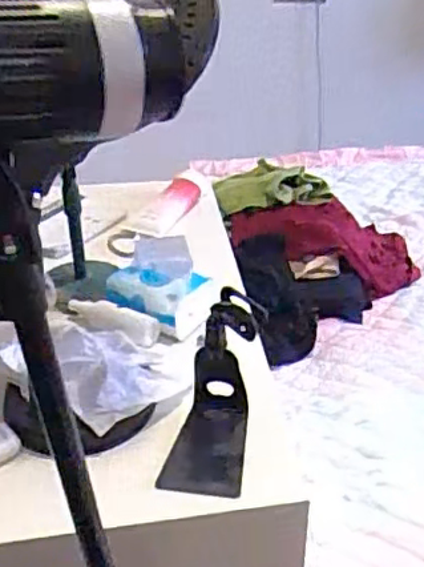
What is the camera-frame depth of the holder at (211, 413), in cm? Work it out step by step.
Opposite edges: (228, 287), (196, 494)
True size across the view ≈ 21.2 cm
Size in the image = √((228 − 196)² + (494 − 287)²) = 209 px
Focal length ≈ 750 px
Distance from the camera = focal length × true size / size in the image = 750 × 21.2 / 209 = 76.1 cm
